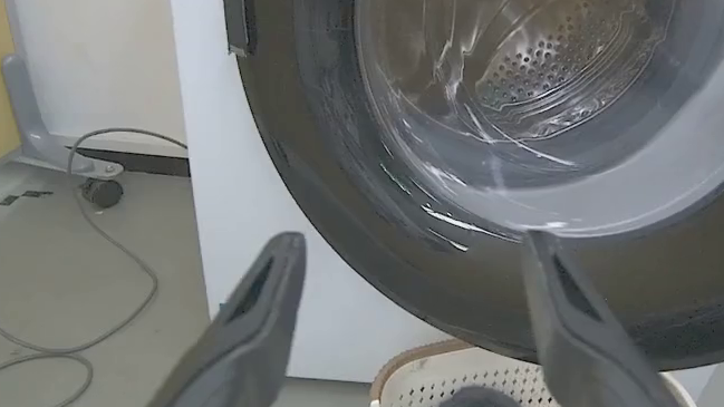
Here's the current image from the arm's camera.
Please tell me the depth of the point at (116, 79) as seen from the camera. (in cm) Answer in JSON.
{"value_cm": 107.6}
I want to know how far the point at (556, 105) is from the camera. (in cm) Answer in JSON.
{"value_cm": 50.1}
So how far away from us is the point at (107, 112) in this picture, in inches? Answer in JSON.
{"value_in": 43.8}
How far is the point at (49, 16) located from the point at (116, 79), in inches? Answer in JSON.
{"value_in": 5.8}
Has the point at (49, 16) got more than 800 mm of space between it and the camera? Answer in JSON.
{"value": true}
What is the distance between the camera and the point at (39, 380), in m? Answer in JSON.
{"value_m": 0.709}
